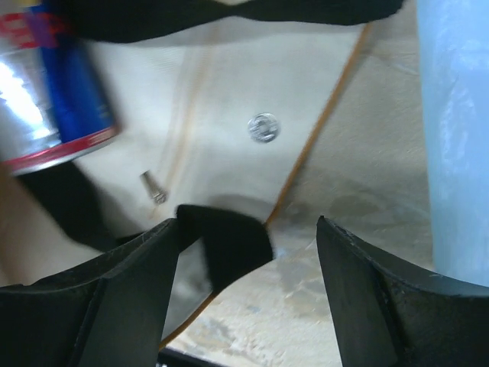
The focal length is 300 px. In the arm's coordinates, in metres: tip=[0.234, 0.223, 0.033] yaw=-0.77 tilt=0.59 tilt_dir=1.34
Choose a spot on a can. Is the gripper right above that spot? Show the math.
Can: at (46, 92)
Where the gripper would land: (259, 208)
Offset right in the picture ≈ -0.087 m
Offset up in the picture ≈ 0.062 m
Picture right, in the arm's axes = (cos(yaw), sin(yaw)) = (cos(-0.77), sin(-0.77)) = (0.718, -0.696)
Picture up, in the arm's axes = (-sin(yaw), cos(yaw)) = (0.696, 0.718)
Move = offset right · picture right + offset up · picture up = -0.087 · (0.718, -0.696) + 0.062 · (0.696, 0.718) = (-0.019, 0.105) m
New position = tip + move = (0.234, 0.223) + (-0.019, 0.105) = (0.215, 0.328) m
Length of the move = √((-0.019)² + 0.105²) = 0.107 m
Lined up (within 0.02 m)? 0.107 ≥ 0.02, so no
